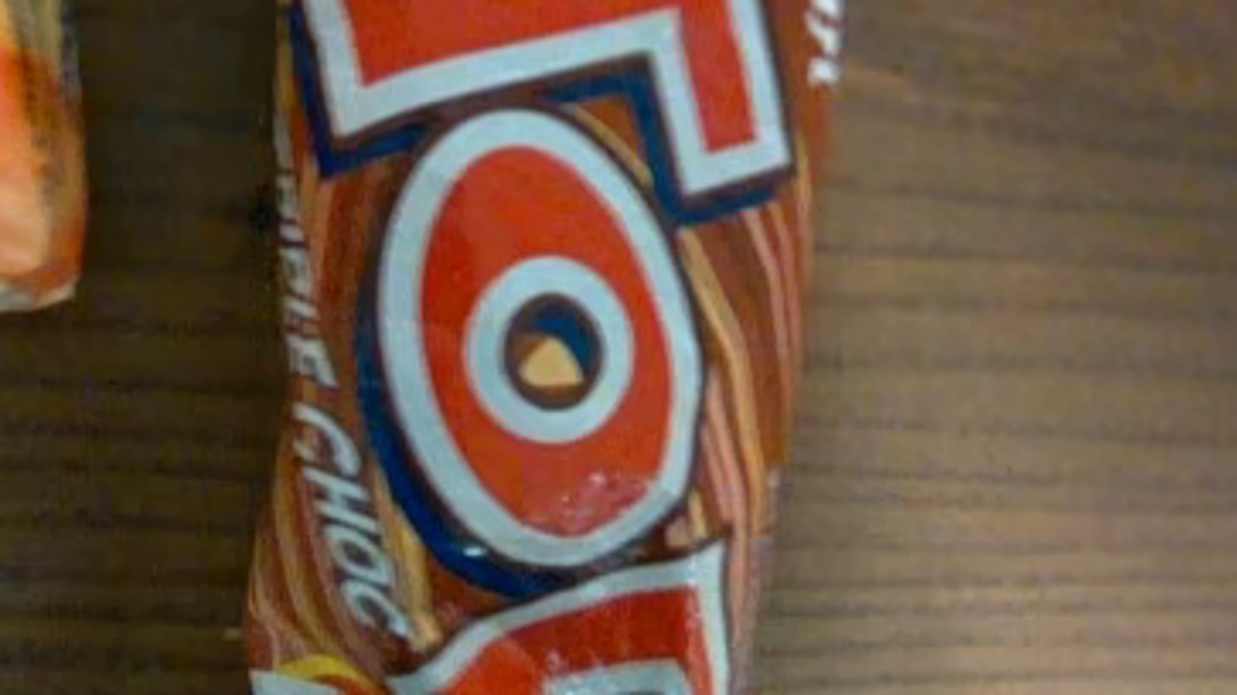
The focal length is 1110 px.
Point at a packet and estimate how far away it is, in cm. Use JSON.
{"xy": [560, 39], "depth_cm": 6.9}
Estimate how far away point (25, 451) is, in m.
0.090
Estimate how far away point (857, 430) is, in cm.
10.9
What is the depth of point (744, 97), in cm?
7.3
